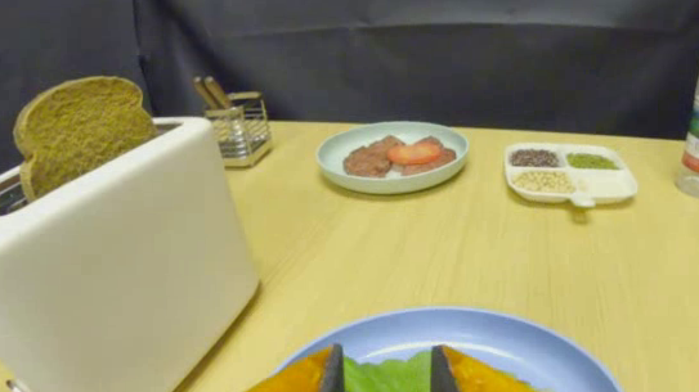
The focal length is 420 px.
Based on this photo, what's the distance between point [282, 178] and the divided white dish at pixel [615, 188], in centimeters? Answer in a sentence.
A string stretched from point [282, 178] to the divided white dish at pixel [615, 188] would measure 44.8 centimeters.
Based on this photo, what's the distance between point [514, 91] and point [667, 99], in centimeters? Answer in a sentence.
A string stretched from point [514, 91] to point [667, 99] would measure 32.7 centimeters.
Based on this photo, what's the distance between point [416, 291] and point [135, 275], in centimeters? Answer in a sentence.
A string stretched from point [416, 291] to point [135, 275] would measure 21.7 centimeters.
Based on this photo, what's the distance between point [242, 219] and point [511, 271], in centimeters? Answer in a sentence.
A string stretched from point [242, 219] to point [511, 271] would measure 31.6 centimeters.
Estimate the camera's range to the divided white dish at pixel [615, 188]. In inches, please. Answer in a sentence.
The distance from the camera to the divided white dish at pixel [615, 188] is 16.2 inches.
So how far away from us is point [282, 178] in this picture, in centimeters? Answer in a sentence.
Relative to the camera, point [282, 178] sits at a depth of 60.0 centimeters.
